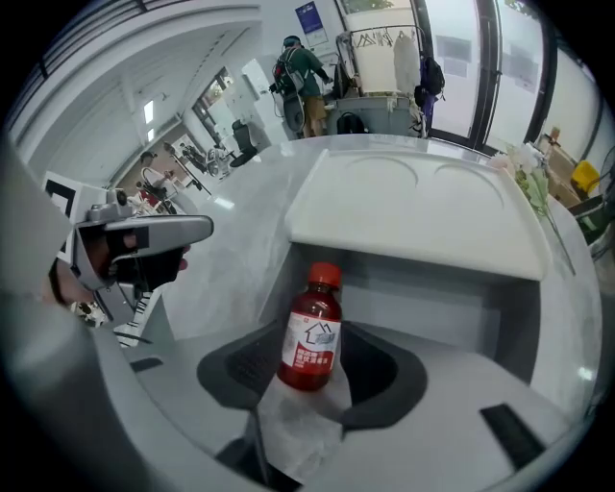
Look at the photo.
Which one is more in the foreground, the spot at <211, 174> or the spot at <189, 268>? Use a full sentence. Between the spot at <211, 174> and the spot at <189, 268>, the one more in the foreground is the spot at <189, 268>.
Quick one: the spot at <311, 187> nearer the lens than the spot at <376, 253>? no
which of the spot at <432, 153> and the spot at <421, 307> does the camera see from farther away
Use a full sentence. For the spot at <432, 153> versus the spot at <421, 307>, the deeper object is the spot at <432, 153>.
